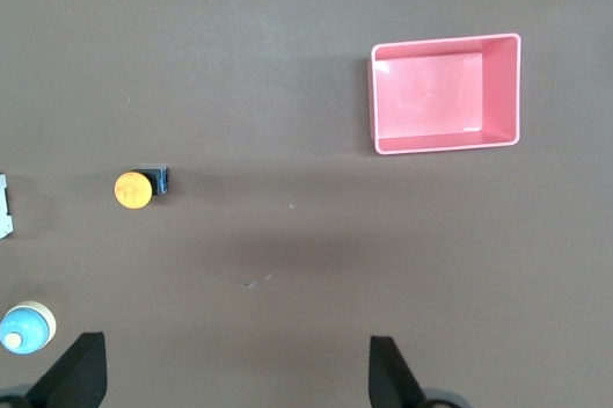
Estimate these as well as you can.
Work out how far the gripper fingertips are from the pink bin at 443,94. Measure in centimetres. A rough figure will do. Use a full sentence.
The straight-line distance between the gripper tips and the pink bin at 443,94 is 43 cm.
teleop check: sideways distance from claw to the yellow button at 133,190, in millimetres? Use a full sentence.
The left/right displacement of the yellow button at 133,190 relative to the tool tip is 128 mm to the left.
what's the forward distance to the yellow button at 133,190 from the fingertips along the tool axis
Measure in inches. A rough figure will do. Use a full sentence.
Counting only the direction the gripper points, the yellow button at 133,190 is ahead of the jaw tips by 12 in.
